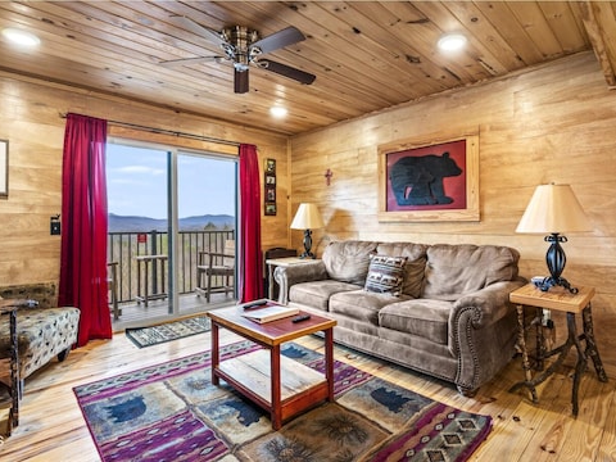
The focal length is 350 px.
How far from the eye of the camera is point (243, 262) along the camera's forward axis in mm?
4599

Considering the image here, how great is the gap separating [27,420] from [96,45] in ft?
8.25

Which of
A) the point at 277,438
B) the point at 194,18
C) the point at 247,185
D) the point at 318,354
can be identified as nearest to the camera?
the point at 277,438

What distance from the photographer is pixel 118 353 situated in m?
3.16

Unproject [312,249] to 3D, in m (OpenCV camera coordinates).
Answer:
(0.07, 0.26, 4.82)

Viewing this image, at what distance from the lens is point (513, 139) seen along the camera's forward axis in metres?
2.95

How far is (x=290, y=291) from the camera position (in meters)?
3.66

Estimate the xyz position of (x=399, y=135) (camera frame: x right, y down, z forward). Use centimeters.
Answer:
(101, -105, 381)

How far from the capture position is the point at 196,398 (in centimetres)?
233

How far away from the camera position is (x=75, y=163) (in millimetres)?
3383

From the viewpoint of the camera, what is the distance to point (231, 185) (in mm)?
4788

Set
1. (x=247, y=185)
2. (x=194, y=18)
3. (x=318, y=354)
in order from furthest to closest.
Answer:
(x=247, y=185) > (x=318, y=354) > (x=194, y=18)

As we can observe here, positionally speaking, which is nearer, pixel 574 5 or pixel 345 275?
pixel 574 5

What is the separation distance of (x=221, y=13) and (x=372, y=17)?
0.93 meters

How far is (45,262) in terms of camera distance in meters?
3.31

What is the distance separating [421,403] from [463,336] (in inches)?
19.6

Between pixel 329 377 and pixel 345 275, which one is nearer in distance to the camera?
pixel 329 377

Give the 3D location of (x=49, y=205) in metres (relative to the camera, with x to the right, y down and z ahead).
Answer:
(-2.40, -0.23, 3.32)

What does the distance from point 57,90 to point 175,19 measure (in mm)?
1906

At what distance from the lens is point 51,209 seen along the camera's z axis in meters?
3.33

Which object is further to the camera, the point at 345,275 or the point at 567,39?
the point at 345,275

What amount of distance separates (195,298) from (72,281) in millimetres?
1967

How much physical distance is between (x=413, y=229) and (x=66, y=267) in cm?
344
